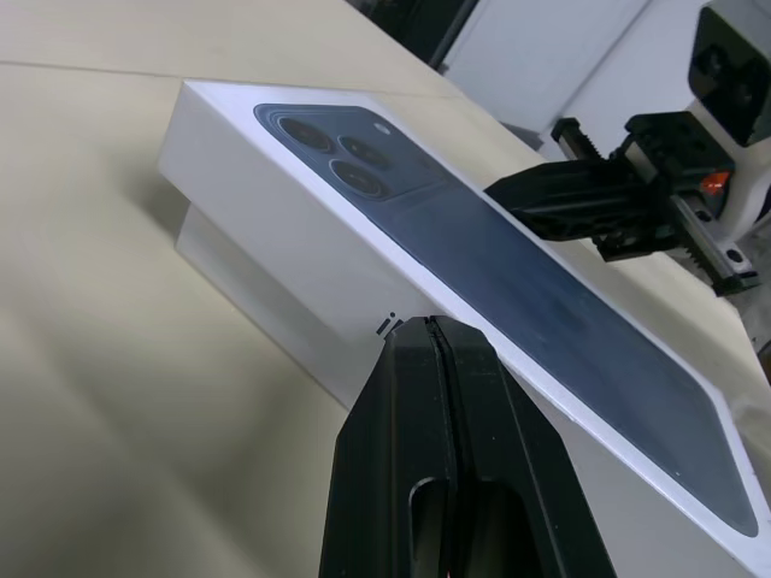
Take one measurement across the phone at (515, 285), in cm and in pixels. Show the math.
Real size ~ 16.0 cm
Opposite edges: (302, 104), (738, 474)
Size in the image = sqrt((738 - 302)**2 + (474 - 104)**2) = 572 px
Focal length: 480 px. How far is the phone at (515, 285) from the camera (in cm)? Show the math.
Depth = focal length * real size / size in the image = 480 * 16.0 / 572 = 13.4 cm
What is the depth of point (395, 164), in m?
0.15
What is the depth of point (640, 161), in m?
0.20
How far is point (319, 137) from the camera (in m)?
0.13
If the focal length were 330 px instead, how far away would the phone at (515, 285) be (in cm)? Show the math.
Depth = focal length * real size / size in the image = 330 * 16.0 / 572 = 9.2 cm
